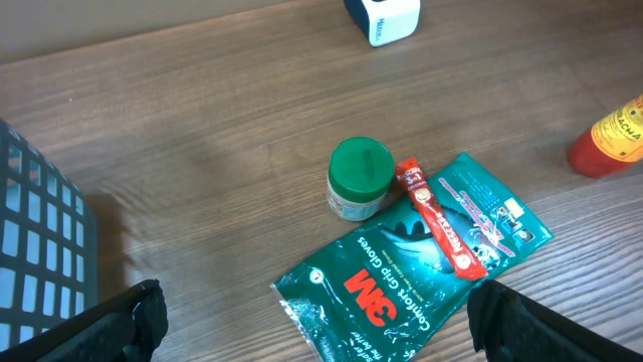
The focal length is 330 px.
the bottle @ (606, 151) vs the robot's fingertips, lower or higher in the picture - Higher.
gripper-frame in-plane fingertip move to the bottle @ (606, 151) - 32.8 cm right and 6.0 cm down.
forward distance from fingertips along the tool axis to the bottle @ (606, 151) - 28.0 cm.
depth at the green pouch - 33.6 cm.
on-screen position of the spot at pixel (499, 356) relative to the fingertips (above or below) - Below.
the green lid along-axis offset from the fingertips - 22.6 cm.
